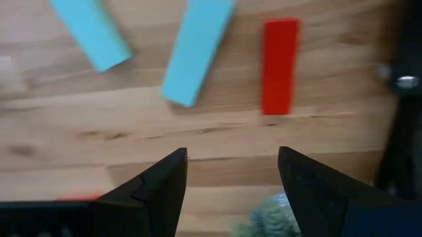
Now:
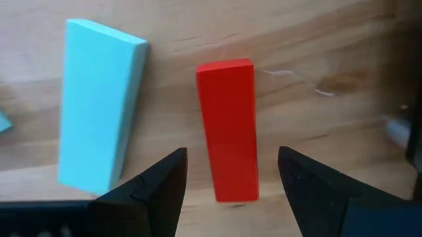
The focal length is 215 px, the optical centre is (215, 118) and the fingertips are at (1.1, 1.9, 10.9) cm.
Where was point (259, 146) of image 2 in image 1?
[294, 79]
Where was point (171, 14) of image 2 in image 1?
out of view
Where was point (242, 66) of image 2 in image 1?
[293, 21]
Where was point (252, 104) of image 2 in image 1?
[294, 50]
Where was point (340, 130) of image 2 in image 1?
[348, 71]
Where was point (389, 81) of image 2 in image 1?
[384, 38]
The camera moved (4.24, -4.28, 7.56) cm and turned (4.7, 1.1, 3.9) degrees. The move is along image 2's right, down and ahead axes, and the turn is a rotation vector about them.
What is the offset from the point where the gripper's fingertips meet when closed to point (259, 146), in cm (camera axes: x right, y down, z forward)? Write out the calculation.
In image 1: (294, 79)
Lens distortion: small
With the camera's turn undone = (294, 79) rotated by (-4.7, -1.1, -3.9) degrees = (286, 92)
Disparity in y = 92 - 146 = -54 px
Pixels from centre = 92 - 118 = -26 px
Depth = (focal length × move down - pixels from centre × move ahead) / disparity = (215 × (-4.28) - (-26) × 7.56) / (-54) = (-920.2 - (-196.56)) / (-54) = -723.64 / (-54) = 13.4 cm
Right of the camera = (x - centre x) × depth / focal length = (259 - 215) × 13.4 / 215 = 2.7 cm
Down from the camera = (y - centre y) × depth / focal length = (146 - 118) × 13.4 / 215 = 1.7 cm
Offset = (right, down, depth) - fingertips = (2.7, 1.7, 13.4) - (1.1, 1.9, 10.9) = (1.6, -0.2, 2.5) cm
Between the fingers? no
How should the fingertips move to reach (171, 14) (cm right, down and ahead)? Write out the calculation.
In image 1: out of view, so can't triangulate
Depth by eye ≈ 10.7 cm
Right of the camera = (x - centre x) × depth / focal length = (171 - 215) × 10.7 / 215 = -2.2 cm
Down from the camera = (y - centre y) × depth / focal length = (14 - 118) × 10.7 / 215 = -5.2 cm
Offset = (right, down, depth) - fingertips = (-2.2, -5.2, 10.7) - (1.1, 1.9, 10.9) = (-3.3, -7.1, -0.2) cm
Between the fingers? no
